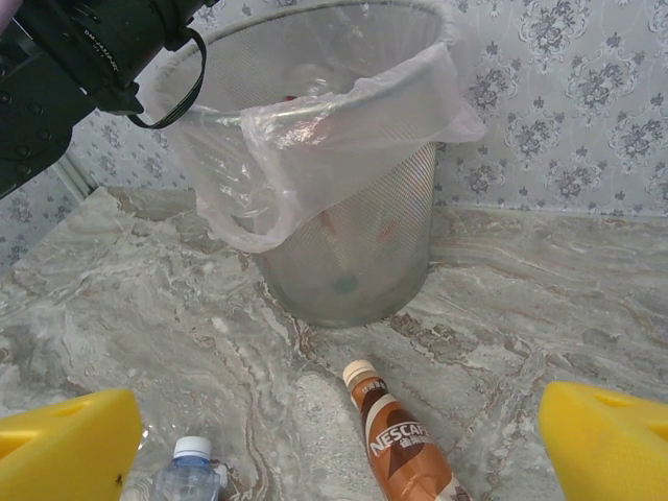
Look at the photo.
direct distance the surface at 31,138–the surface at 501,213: 0.523 metres
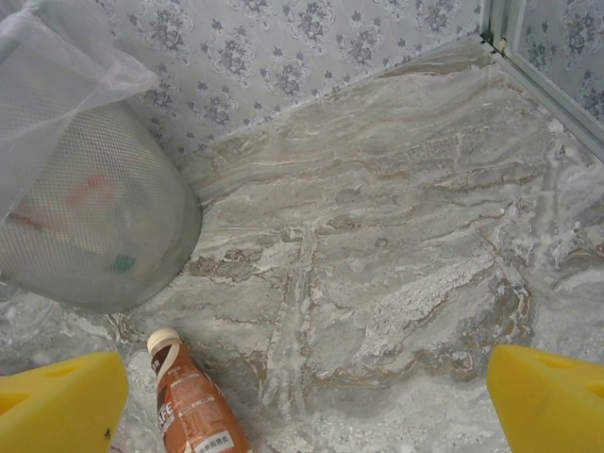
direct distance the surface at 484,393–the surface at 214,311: 0.273 metres
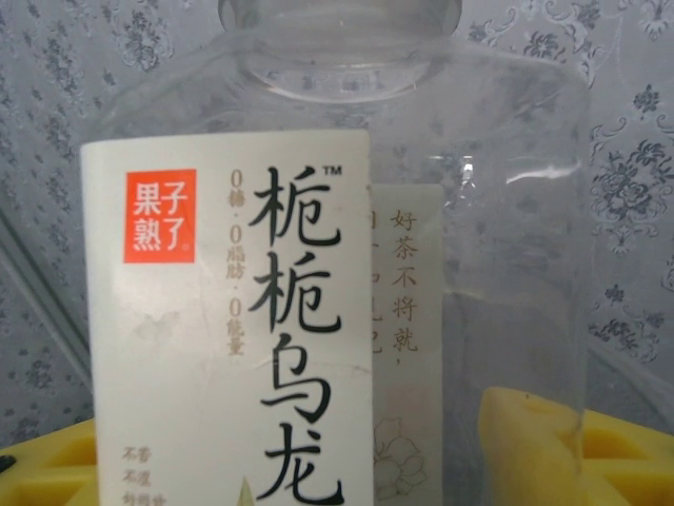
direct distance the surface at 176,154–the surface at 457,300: 0.234 metres
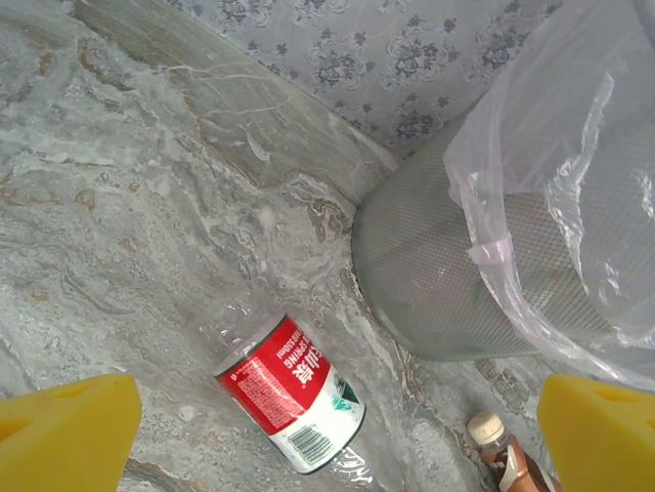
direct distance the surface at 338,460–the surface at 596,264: 0.237 metres
